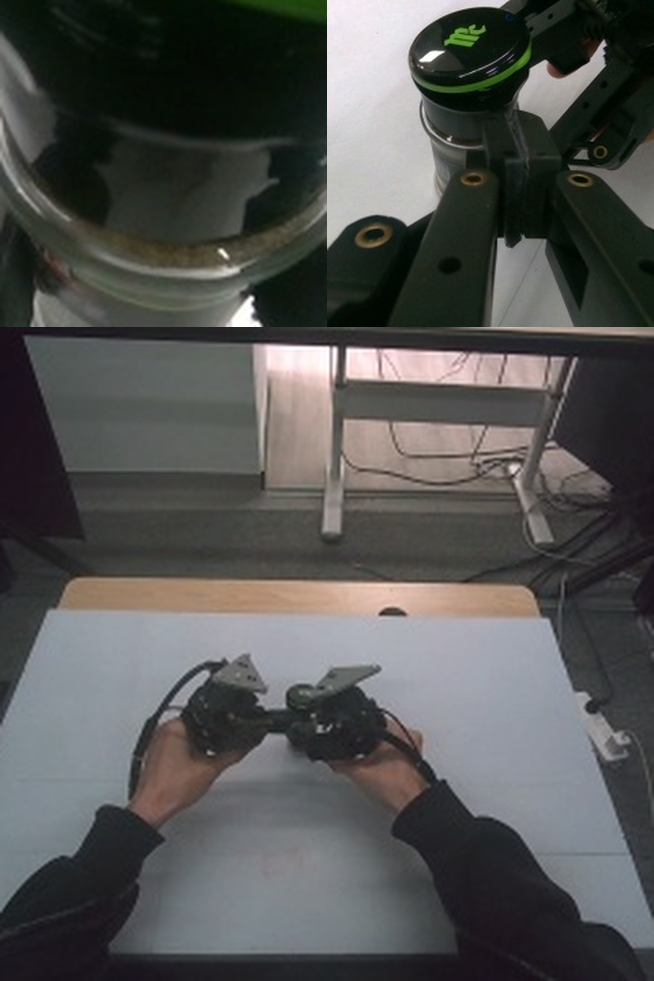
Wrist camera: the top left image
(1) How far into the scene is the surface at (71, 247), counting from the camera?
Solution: approximately 57 millimetres
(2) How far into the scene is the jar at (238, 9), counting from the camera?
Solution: approximately 37 millimetres
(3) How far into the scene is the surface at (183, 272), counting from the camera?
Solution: approximately 58 millimetres
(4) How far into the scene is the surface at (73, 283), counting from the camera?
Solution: approximately 66 millimetres
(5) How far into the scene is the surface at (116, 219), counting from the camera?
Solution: approximately 55 millimetres
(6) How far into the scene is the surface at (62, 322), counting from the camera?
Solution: approximately 84 millimetres
